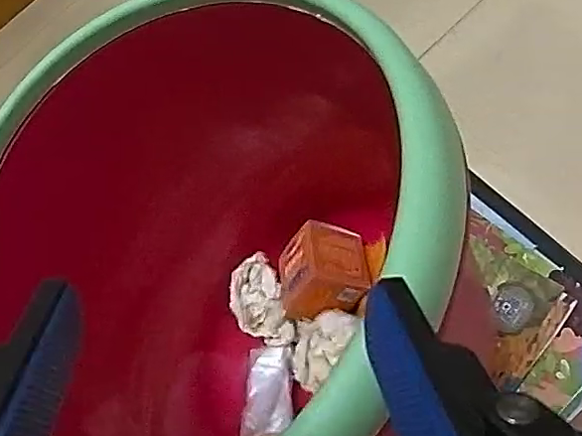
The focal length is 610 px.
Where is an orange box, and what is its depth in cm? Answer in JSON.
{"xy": [325, 259], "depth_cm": 39.4}
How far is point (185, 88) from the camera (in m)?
0.32
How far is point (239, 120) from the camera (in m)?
0.34
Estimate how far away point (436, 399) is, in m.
0.08
